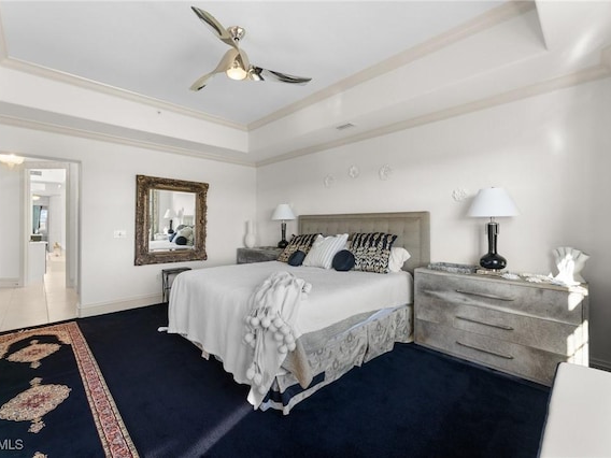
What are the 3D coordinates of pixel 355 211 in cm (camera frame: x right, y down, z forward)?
(70, -25, 418)

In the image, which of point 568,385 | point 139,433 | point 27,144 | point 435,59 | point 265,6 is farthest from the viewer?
point 27,144

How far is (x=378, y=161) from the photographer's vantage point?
393 cm

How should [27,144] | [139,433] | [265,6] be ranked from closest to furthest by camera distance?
1. [139,433]
2. [265,6]
3. [27,144]

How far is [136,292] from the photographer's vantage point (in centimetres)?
422

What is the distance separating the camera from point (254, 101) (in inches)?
148

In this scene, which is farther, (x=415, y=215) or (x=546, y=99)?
(x=415, y=215)

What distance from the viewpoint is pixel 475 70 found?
247 cm

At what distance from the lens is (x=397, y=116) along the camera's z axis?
3326 mm

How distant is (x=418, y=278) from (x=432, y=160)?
1404 mm

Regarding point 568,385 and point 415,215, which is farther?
point 415,215

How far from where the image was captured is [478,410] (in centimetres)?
201

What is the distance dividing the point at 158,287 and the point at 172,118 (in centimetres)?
253

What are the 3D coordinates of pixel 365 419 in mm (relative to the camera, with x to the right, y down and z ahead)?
(378, 1221, 1880)

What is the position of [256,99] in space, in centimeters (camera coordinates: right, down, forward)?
(-63, -166, 371)

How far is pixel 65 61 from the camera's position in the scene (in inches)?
109

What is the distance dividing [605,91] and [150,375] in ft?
14.3

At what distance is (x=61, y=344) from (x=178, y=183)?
103 inches

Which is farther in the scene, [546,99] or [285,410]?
[546,99]

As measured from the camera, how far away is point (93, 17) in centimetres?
222

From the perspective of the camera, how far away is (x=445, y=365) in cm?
262

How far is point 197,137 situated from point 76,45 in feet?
5.78

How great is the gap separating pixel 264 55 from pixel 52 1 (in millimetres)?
1624
